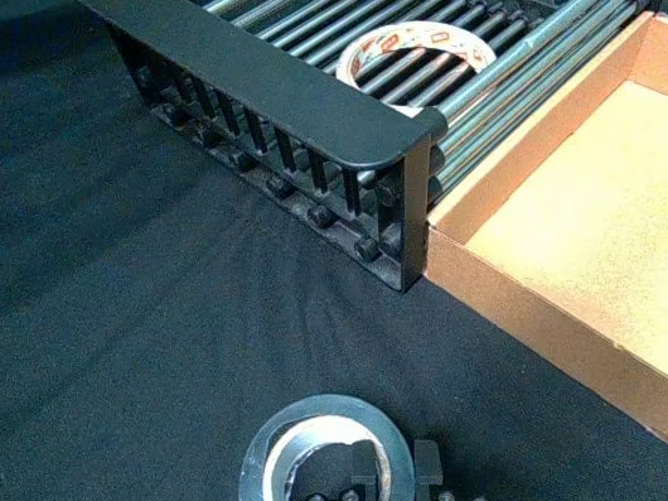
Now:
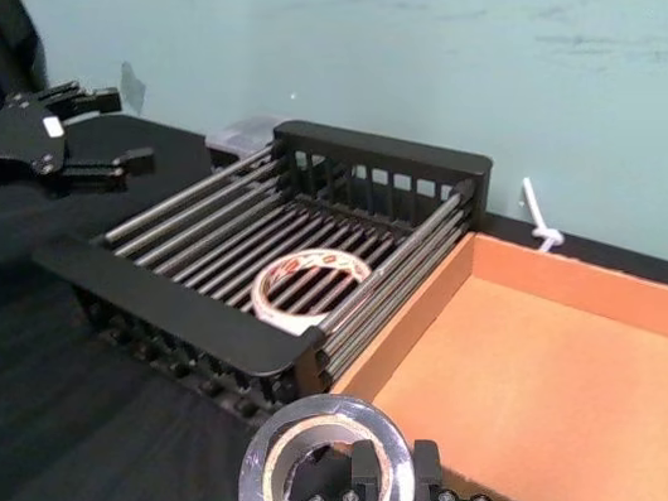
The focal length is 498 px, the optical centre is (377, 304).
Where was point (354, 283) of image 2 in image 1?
[471, 72]
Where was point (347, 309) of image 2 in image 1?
[478, 91]
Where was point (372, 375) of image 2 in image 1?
[489, 193]
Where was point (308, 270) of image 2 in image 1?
[410, 51]
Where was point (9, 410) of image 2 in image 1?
[53, 188]
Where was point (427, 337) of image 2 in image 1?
[560, 156]
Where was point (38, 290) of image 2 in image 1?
[82, 51]
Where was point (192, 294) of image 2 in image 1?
[262, 45]
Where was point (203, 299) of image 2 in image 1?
[277, 54]
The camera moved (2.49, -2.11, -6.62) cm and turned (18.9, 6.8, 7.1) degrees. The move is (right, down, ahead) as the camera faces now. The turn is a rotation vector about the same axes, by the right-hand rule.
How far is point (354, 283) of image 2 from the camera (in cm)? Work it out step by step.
Match in image 1: (471, 72)
Lens distortion: small
Corrected for the turn = (471, 72) rotated by (-18.9, -6.8, -7.1) degrees = (388, 247)
Shift in y = 247 - 283 = -36 px
Pixels from centre = 247 - 304 = -57 px
Depth = (focal length × move down - pixels from centre × move ahead) / shift = (498 × (-2.11) - (-57) × (-6.62)) / (-36) = (-1050.78 - 377.34) / (-36) = -1428.12 / (-36) = 39.7 cm
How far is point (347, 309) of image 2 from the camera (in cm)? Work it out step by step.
Match in image 1: (478, 91)
Lens distortion: small
Corrected for the turn = (478, 91) rotated by (-18.9, -6.8, -7.1) degrees = (397, 262)
Shift in x = 397 - 347 = 50 px
Pixels from centre = 397 - 377 = 20 px
Depth = (focal length × move right - pixels from centre × move ahead) / shift = (498 × 2.49 - 20 × (-6.62)) / 50 = (1240.02 - (-132.4)) / 50 = 1372.42 / 50 = 27.4 cm
